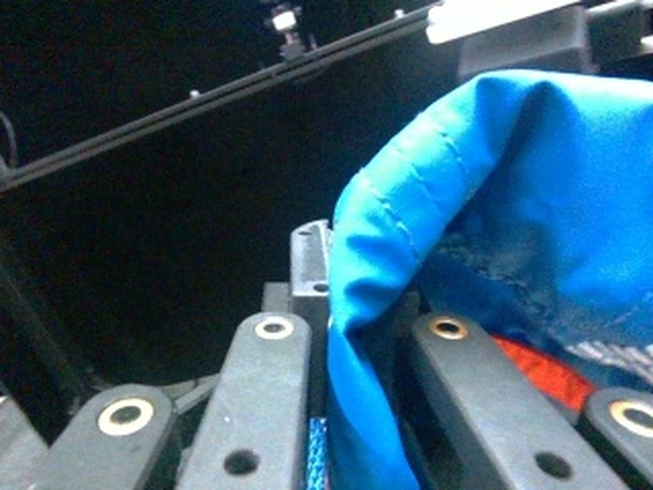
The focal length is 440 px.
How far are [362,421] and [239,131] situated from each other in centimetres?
94.1

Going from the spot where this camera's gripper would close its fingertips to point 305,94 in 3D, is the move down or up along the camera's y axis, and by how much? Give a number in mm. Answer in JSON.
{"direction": "up", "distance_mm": 310}

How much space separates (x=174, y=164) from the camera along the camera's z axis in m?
1.00

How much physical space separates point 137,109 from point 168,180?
0.18m

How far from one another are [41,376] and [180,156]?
83.1 centimetres

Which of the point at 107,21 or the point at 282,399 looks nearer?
the point at 282,399

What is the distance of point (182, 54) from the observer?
0.93m

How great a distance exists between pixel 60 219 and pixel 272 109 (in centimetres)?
64.7

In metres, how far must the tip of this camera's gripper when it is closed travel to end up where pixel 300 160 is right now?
0.88

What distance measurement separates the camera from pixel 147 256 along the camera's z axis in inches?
45.46

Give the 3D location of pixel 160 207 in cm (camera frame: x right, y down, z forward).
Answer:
(-41.5, -9.4, 107.3)

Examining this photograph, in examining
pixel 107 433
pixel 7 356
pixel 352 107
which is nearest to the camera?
pixel 107 433

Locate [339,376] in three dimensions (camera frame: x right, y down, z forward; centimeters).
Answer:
(0.2, 2.1, 7.3)

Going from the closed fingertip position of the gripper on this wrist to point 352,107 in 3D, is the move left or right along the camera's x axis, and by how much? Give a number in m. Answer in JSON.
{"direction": "right", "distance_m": 0.047}

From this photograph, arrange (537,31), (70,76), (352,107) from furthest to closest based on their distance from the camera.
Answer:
(70,76) → (352,107) → (537,31)

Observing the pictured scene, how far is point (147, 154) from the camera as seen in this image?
99.4cm

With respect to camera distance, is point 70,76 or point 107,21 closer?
point 107,21

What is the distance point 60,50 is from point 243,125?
44.7 cm

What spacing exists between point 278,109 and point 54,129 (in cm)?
57.2

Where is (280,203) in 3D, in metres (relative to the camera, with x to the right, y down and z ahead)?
(-0.110, -0.098, 1.036)

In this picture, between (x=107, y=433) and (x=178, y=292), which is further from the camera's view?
(x=178, y=292)

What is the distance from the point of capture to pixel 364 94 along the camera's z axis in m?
0.87

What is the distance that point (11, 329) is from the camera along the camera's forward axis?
117.0 cm

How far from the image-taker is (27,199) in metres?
1.06

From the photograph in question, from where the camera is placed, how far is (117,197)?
1.06 meters

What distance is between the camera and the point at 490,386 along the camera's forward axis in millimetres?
64

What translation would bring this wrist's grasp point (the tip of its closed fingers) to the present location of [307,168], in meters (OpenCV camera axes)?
(-0.046, -0.177, 0.867)
